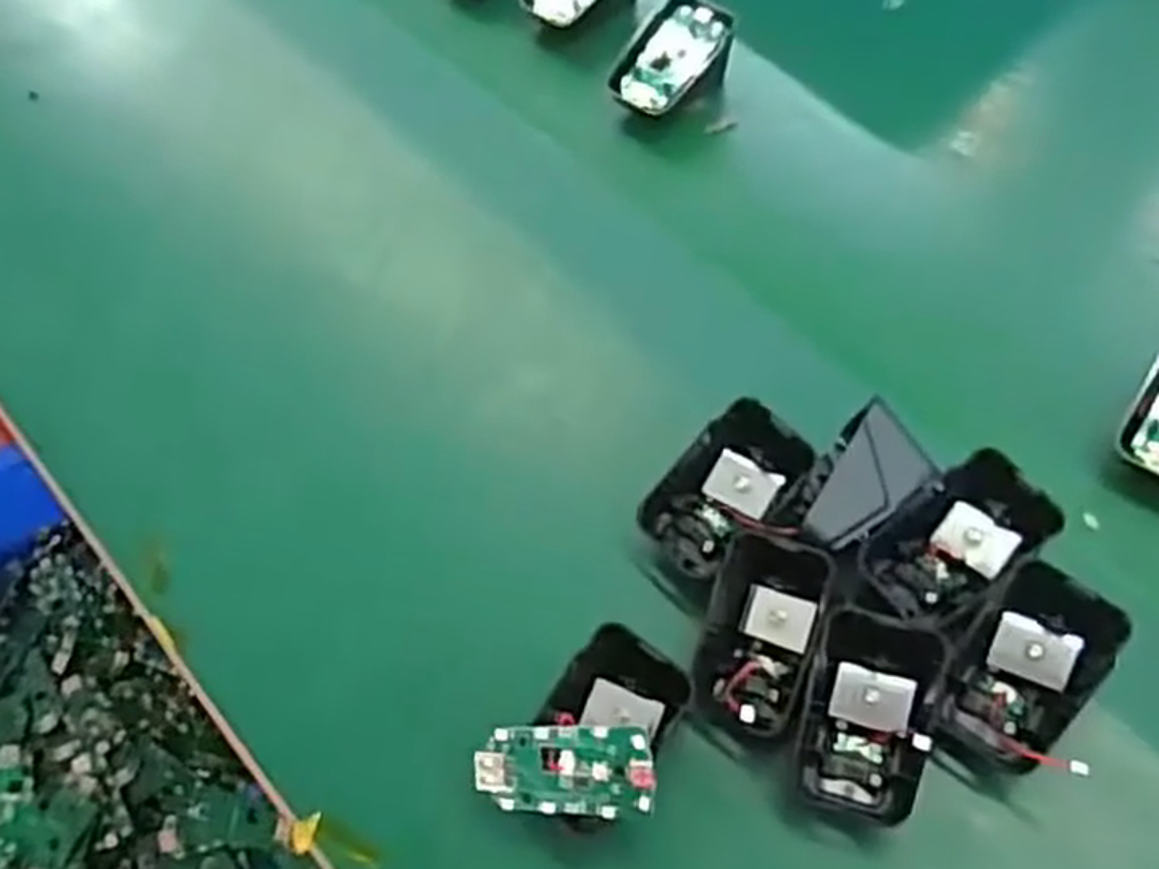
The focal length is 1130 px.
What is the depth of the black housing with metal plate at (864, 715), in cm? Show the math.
Endpoints: (892, 617), (847, 812)
True size ~ 7.1 cm
Apparent size = sqrt((892 - 847)**2 + (812 - 617)**2) = 200 px
Depth = focal length * true size / apparent size = 1130 * 7.1 / 200 = 40.1 cm
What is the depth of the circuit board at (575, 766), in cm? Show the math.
Endpoints: (473, 767), (655, 775)
True size ~ 6.4 cm
Apparent size = sqrt((655 - 473)**2 + (775 - 767)**2) = 182 px
Depth = focal length * true size / apparent size = 1130 * 6.4 / 182 = 39.7 cm
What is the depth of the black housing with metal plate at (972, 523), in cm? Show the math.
Endpoints: (857, 603), (1019, 469)
True size ~ 8.0 cm
Apparent size = sqrt((1019 - 857)**2 + (603 - 469)**2) = 210 px
Depth = focal length * true size / apparent size = 1130 * 8.0 / 210 = 43.0 cm
